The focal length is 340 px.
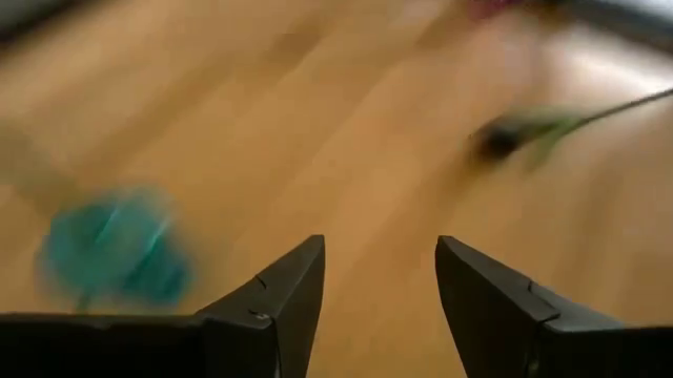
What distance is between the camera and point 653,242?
1.017 feet

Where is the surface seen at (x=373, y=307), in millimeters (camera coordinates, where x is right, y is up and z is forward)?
(27, -91, 268)

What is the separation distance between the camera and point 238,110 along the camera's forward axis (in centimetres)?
35.9

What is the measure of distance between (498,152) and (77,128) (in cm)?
42.7

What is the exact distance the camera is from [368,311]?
266 millimetres

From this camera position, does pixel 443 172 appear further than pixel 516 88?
No

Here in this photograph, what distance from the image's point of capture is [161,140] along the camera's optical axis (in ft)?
1.10

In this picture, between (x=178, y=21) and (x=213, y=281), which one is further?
(x=178, y=21)

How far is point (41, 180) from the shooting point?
306 millimetres

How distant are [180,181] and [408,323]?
23.6 cm

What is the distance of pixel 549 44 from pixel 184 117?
46.1cm

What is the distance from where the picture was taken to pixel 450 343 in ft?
0.26

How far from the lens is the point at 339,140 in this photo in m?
0.35

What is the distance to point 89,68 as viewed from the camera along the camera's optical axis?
37.6 cm

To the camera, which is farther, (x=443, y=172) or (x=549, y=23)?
(x=549, y=23)

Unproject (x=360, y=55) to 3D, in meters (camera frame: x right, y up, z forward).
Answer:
(0.025, 0.167, 0.413)

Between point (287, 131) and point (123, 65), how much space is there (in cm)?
21.0

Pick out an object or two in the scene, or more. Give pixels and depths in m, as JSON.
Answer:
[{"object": "teal vase", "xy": [110, 247], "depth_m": 0.197}]
